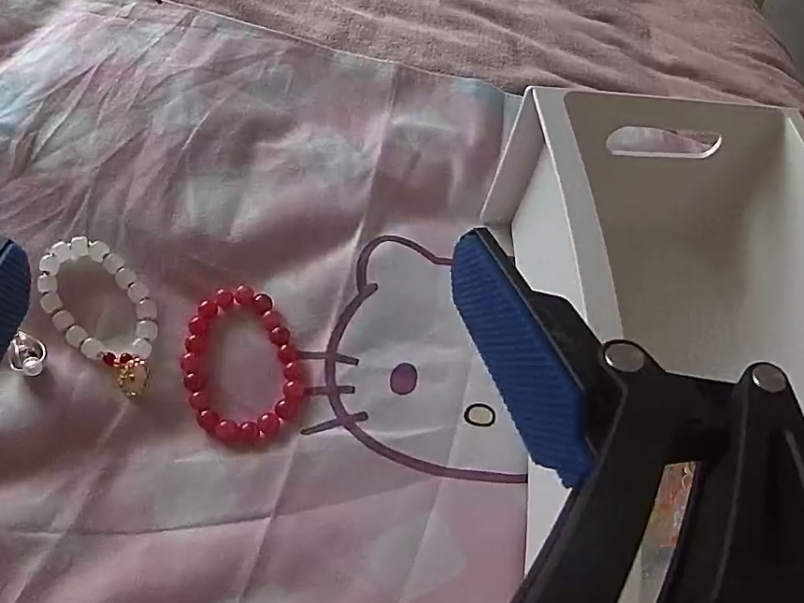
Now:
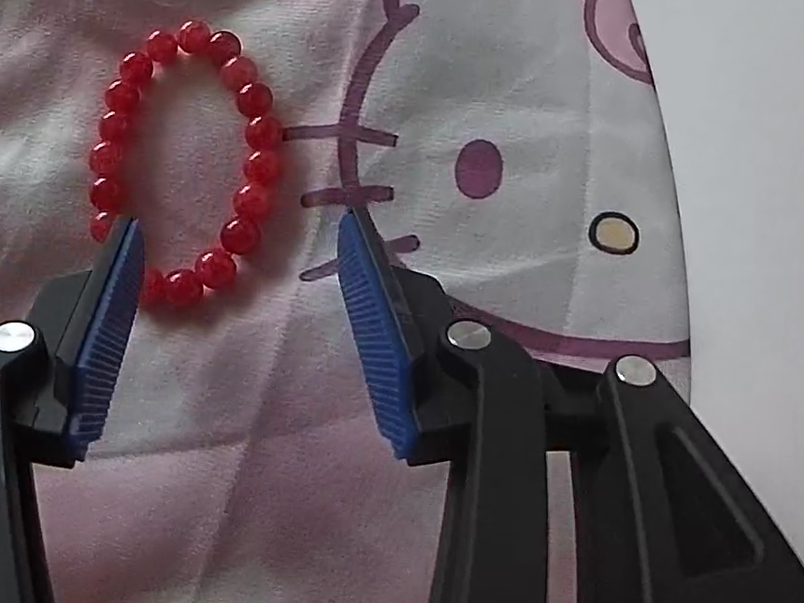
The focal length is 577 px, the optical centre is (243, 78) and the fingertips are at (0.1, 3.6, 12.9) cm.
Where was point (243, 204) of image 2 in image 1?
[272, 393]
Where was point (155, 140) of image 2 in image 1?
[219, 353]
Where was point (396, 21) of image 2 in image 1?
[363, 293]
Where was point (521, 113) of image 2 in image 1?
[431, 348]
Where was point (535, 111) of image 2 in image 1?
[440, 348]
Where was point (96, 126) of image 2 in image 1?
[183, 343]
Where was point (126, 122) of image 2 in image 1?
[202, 342]
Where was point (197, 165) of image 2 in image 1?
[245, 369]
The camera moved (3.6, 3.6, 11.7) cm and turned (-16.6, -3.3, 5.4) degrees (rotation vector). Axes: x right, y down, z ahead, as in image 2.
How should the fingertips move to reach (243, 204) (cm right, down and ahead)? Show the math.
Match in image 1: (272, 393)
Lens distortion: too large to triangulate
Depth by eye ≈ 14.1 cm
Right of the camera = (x − centre x) × depth ÷ focal length = (243 − 243) × 14.1 ÷ 577 = 0.0 cm
Down from the camera = (y − centre y) × depth ÷ focal length = (204 − 78) × 14.1 ÷ 577 = 3.1 cm
Offset = (right, down, depth) − fingertips = (0.0, 3.1, 14.1) − (0.1, 3.6, 12.9) = (-0.1, -0.5, 1.2) cm
Between the fingers? maybe
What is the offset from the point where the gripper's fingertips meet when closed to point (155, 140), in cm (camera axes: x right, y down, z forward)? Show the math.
Match in image 1: (219, 353)
Lens distortion: large, but it has little effect on this depth
With the camera's turn undone = (219, 353) rotated by (16.6, 3.3, -5.4) degrees = (269, 168)
Shift in x = 269 − 155 = 114 px
Pixels from centre = 269 − 243 = 26 px
Depth = (focal length × move right − pixels from centre × move ahead) ÷ shift = (577 × 3.6 − 26 × 11.7) ÷ 114 = (2077.2 − 304.2) ÷ 114 = 1773 ÷ 114 = 15.6 cm
Right of the camera = (x − centre x) × depth ÷ focal length = (155 − 243) × 15.6 ÷ 577 = -2.4 cm
Down from the camera = (y − centre y) × depth ÷ focal length = (140 − 78) × 15.6 ÷ 577 = 1.7 cm
Offset = (right, down, depth) − fingertips = (-2.4, 1.7, 15.6) − (0.1, 3.6, 12.9) = (-2.5, -1.9, 2.7) cm
Between the fingers? no
